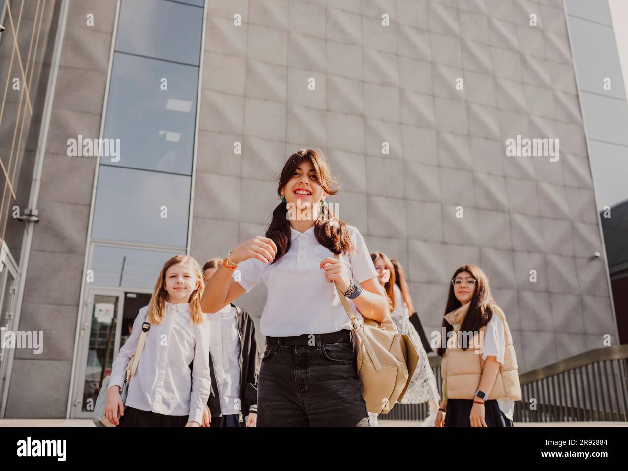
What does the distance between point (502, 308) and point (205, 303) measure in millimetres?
12108

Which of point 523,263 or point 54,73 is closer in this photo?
point 54,73

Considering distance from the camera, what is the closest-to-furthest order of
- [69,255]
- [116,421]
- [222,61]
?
[116,421] < [69,255] < [222,61]

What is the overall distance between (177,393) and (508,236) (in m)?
11.9

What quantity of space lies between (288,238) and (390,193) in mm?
11046

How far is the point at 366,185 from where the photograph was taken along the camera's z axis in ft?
41.6

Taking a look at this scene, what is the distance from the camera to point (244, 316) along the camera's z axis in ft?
13.1

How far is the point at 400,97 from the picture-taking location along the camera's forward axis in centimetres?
1359

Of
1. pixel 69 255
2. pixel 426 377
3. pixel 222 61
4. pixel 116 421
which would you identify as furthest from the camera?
pixel 222 61

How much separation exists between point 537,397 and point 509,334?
8863 mm

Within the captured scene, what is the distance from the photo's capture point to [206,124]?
466 inches

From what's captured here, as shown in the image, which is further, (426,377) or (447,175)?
(447,175)

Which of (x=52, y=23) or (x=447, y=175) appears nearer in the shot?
(x=52, y=23)

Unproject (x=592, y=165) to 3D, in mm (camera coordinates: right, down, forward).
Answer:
(7703, -1943, 14768)

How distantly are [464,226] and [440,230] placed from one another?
71 centimetres

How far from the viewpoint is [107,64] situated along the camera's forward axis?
11.4 meters

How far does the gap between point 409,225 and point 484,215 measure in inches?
85.0

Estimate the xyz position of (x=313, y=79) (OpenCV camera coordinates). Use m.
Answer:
(-0.01, -3.78, 12.91)

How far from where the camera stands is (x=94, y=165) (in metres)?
10.9

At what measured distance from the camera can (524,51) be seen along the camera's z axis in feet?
49.7

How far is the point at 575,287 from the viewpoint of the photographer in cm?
1363

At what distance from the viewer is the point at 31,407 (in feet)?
30.8

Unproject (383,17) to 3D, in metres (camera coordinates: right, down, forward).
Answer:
(1.84, -5.71, 13.99)
